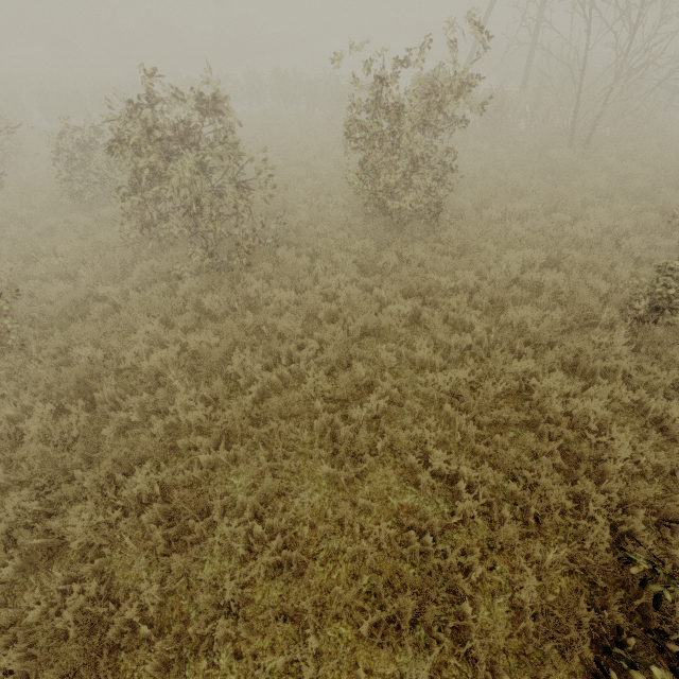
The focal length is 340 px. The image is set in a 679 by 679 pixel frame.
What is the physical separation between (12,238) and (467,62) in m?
20.4

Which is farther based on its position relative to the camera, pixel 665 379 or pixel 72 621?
pixel 665 379

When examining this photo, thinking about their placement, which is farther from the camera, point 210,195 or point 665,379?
point 210,195

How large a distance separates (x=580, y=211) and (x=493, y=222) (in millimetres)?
2361

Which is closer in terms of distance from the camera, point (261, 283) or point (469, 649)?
point (469, 649)

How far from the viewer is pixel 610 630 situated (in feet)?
11.4

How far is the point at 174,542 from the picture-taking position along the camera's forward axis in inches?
168

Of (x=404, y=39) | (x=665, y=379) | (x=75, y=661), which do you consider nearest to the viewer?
(x=75, y=661)

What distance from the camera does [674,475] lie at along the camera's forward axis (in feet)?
15.3

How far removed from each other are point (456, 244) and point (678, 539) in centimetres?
642

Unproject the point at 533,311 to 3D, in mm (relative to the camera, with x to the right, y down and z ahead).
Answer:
(3881, -564, 6805)

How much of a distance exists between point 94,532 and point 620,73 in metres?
17.9

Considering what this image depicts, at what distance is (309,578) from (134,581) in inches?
81.1

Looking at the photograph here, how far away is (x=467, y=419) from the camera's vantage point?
517 cm

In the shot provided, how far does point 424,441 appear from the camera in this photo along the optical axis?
5121mm

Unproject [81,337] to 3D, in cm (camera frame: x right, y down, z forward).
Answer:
(-490, -3, 644)

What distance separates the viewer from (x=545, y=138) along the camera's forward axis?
1323 centimetres

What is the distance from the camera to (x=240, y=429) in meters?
5.20

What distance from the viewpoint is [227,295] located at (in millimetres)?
7070

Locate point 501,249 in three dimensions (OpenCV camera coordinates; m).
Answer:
(4.05, -2.24, 8.49)

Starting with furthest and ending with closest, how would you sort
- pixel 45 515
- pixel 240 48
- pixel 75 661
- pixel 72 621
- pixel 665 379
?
pixel 240 48, pixel 665 379, pixel 45 515, pixel 72 621, pixel 75 661

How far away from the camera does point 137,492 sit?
4348mm
